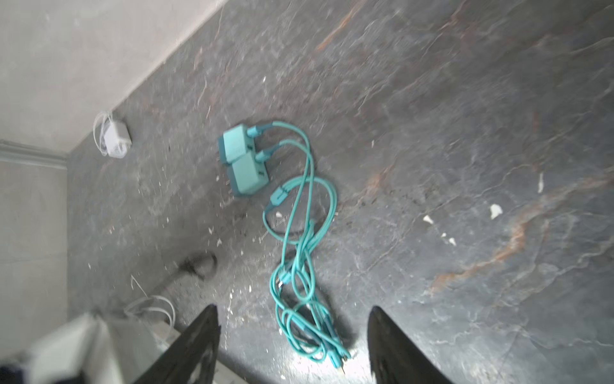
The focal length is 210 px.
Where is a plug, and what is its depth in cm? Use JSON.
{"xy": [235, 143], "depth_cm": 28.3}
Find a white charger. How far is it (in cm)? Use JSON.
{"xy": [114, 143], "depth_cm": 44.9}
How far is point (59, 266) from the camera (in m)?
0.646
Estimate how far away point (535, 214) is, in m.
0.163
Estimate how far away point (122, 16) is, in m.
0.369
